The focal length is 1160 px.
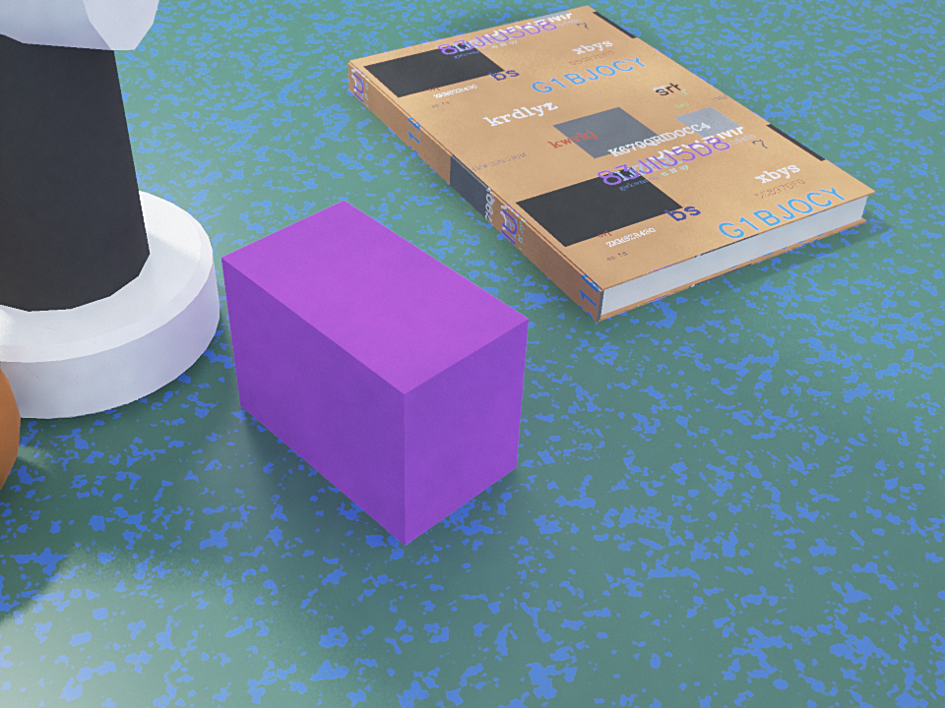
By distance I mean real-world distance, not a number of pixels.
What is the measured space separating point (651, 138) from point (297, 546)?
11.30 inches

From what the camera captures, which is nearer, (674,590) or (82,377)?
(674,590)

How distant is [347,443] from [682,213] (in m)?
0.209

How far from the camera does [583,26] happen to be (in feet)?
2.174

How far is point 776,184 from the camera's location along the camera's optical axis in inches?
21.24

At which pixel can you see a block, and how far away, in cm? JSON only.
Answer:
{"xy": [377, 365], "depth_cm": 35.5}

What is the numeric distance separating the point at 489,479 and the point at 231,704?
11.8 cm

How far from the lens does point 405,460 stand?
1.192 ft

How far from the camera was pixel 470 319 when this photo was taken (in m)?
0.373

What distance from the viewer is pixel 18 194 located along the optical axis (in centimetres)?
39.0

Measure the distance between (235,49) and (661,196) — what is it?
278 millimetres

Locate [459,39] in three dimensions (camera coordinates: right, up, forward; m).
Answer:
(-0.007, 0.174, 0.644)

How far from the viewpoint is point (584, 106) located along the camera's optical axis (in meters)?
0.590

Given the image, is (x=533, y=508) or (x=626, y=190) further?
(x=626, y=190)

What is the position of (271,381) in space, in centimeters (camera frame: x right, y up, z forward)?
(-7.1, -1.0, 40.9)

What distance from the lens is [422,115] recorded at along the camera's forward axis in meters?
0.578

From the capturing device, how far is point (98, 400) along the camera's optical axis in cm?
42.5

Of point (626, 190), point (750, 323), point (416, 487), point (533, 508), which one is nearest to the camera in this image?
point (416, 487)
